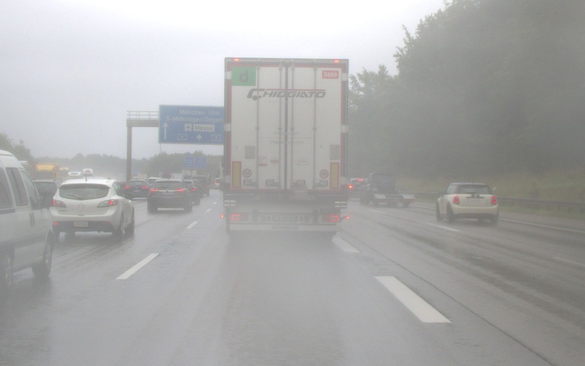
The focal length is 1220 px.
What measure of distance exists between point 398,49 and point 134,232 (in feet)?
25.4

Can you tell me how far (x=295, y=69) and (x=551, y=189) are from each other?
4137 cm

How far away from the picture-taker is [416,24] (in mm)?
25017

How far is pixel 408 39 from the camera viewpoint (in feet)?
82.2

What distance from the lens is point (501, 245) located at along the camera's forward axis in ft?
133

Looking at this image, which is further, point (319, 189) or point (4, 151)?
point (319, 189)

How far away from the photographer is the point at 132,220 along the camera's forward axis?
93.5ft

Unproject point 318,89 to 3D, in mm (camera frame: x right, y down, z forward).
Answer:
(538, -1936, 25427)

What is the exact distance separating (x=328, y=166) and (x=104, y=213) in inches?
237

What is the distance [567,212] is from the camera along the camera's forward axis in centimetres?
5632

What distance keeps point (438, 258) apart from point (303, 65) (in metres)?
4.81

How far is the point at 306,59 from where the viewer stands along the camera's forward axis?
999 inches

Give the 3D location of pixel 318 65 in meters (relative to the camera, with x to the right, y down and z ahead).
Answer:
(0.55, -2.41, 25.37)

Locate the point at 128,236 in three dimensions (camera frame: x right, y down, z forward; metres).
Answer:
(-3.85, 1.25, 28.73)

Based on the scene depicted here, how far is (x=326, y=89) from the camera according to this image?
83.1 ft

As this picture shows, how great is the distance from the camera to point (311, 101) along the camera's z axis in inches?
1004

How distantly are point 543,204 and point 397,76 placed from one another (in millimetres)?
40779

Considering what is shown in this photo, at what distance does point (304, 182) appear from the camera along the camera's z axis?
83.5 feet

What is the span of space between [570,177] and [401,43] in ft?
152
